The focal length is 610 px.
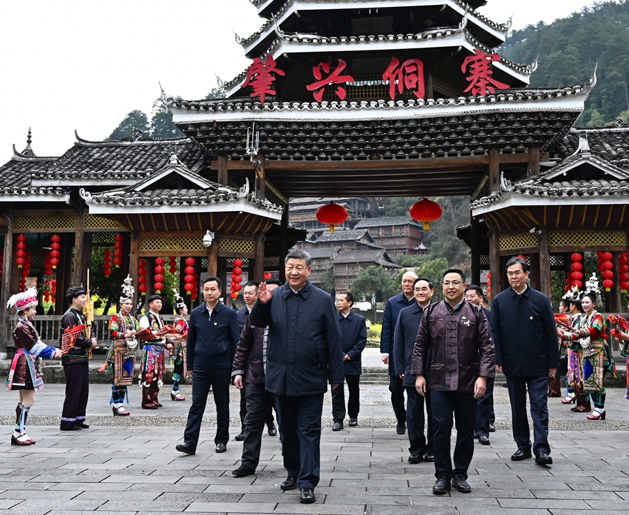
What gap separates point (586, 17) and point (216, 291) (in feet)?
286

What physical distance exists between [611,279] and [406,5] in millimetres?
7994

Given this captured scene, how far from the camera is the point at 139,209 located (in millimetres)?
13242

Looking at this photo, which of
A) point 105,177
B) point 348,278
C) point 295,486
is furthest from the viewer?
point 348,278

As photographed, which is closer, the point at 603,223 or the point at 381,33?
the point at 603,223

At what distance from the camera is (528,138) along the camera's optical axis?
45.2ft

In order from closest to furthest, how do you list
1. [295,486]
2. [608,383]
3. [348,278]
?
[295,486] → [608,383] → [348,278]

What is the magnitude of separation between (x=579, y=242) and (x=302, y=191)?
7.63 meters

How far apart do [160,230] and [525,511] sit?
11.3 m

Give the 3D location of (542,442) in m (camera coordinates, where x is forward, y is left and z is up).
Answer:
(5.58, -2.09, -1.70)

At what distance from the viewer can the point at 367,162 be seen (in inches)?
570

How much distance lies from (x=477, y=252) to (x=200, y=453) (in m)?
11.7

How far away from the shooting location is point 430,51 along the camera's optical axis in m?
14.8

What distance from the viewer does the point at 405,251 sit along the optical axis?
2345 inches

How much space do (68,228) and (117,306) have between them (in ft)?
9.13

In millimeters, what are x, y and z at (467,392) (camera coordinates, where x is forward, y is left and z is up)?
(4797, -1209, -1063)

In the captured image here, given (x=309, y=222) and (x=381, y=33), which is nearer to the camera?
(x=381, y=33)

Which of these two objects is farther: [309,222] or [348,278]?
[309,222]

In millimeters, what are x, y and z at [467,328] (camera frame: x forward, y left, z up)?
(4906, -1231, -569)

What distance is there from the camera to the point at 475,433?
6.90 meters

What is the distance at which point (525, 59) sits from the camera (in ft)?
238

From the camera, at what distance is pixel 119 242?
15.2 metres

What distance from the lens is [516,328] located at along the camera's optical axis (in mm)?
5957
